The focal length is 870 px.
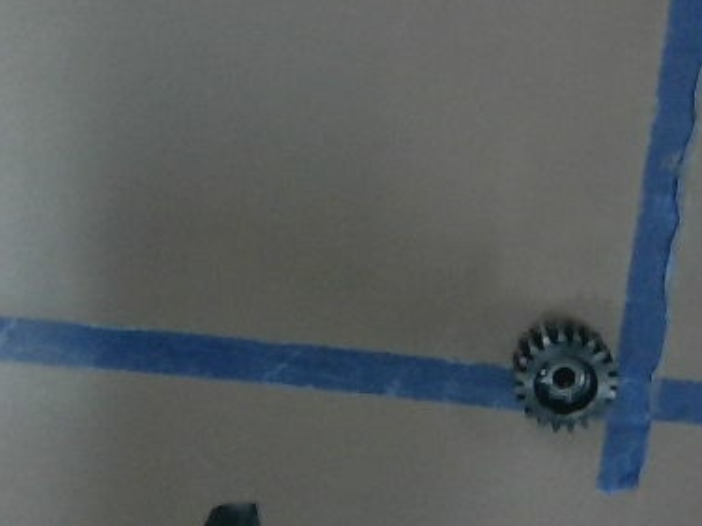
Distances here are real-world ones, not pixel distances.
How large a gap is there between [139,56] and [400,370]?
8.6 cm

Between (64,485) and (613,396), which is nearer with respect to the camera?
(613,396)

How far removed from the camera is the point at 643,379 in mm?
186

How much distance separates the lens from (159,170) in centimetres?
18.8

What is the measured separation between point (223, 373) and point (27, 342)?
0.043m

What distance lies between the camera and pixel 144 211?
0.190m

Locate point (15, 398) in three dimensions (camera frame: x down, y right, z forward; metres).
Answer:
(0.030, -0.074, 0.204)

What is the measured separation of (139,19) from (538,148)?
0.284 ft

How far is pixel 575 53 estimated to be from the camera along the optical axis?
17.2cm

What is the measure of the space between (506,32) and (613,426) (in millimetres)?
89

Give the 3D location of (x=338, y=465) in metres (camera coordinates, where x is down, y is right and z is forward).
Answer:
(0.045, -0.002, 0.199)

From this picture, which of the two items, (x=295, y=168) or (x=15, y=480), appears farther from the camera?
(x=15, y=480)

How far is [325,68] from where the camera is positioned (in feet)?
0.586

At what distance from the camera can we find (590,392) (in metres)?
0.183

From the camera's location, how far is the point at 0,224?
19.5cm

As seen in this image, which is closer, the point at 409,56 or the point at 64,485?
the point at 409,56

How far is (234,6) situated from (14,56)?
4.7 cm

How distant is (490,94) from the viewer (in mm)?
176

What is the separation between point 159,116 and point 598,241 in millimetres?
96

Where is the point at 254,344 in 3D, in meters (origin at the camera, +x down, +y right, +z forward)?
(0.018, -0.021, 0.194)

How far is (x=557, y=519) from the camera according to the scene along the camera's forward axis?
19.6 centimetres
